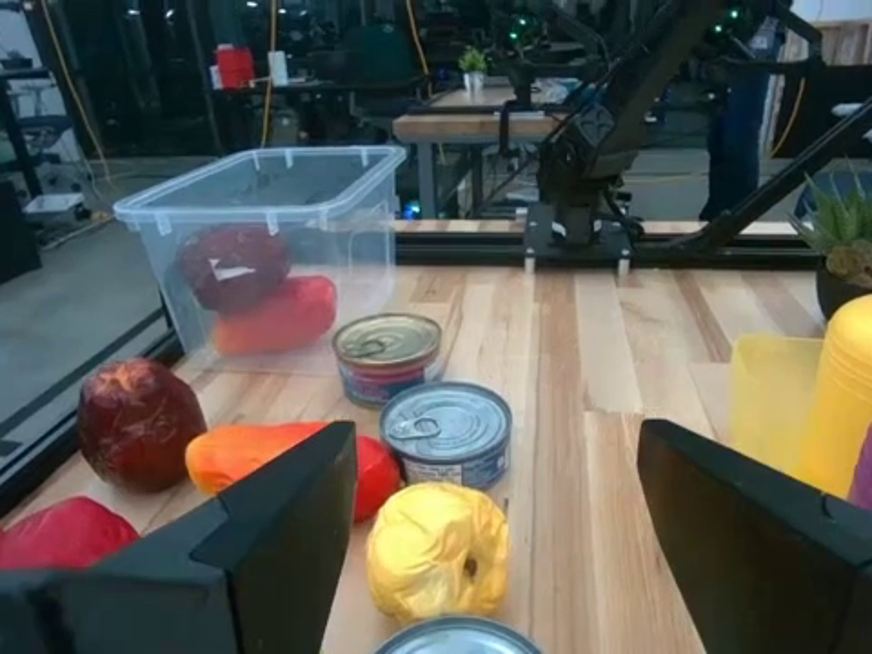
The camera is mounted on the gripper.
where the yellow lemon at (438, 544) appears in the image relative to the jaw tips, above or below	Below.
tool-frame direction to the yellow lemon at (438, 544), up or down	Down.
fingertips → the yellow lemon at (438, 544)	162 millimetres.
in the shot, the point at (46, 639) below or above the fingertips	Below.
